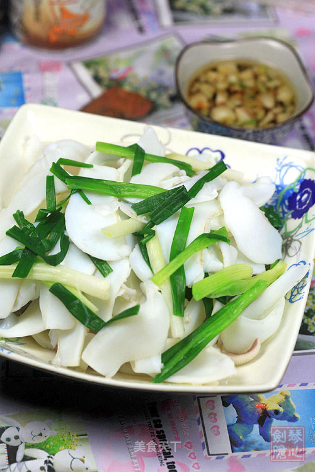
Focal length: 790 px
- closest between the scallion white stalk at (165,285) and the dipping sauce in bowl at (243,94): the scallion white stalk
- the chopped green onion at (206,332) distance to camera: 366 millimetres
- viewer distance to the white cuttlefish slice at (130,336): 357 millimetres
